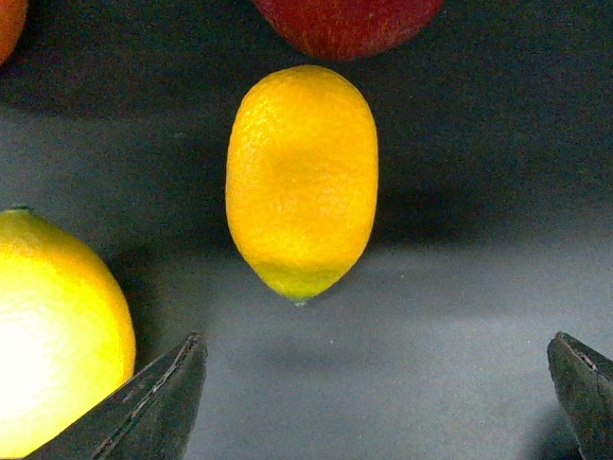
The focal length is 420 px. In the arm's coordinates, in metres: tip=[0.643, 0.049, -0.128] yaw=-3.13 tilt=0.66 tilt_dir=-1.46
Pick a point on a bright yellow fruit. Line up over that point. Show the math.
Bright yellow fruit: at (52, 335)
Spot straight below the gripper: (371, 333)
Offset right in the image ≈ -0.094 m
Offset up in the image ≈ 0.000 m
Image right, in the arm's axes = (cos(yaw), sin(yaw)) = (cos(-3.13), sin(-3.13)) = (-1.000, -0.012)
Image up, in the arm's axes = (-sin(yaw), cos(yaw)) = (0.012, -1.000)
Move = offset right * image right + offset up * image up = -0.094 * (-1.000, -0.012) + 0.000 * (0.012, -1.000) = (0.094, 0.001) m
Target = tip + move = (0.643, 0.049) + (0.094, 0.001) = (0.737, 0.050) m
Length of the move = sqrt(0.094^2 + 0.001^2) = 0.094 m
Lined up already (within 0.02 m)? 0.094 >= 0.02, so no
